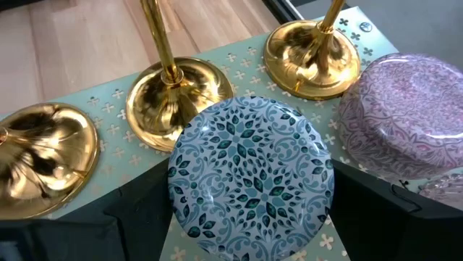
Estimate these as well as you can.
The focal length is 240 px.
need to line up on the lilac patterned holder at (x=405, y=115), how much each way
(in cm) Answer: 6.7 cm to the right / 2.5 cm up
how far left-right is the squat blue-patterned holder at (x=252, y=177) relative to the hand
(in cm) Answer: 0.3 cm to the left
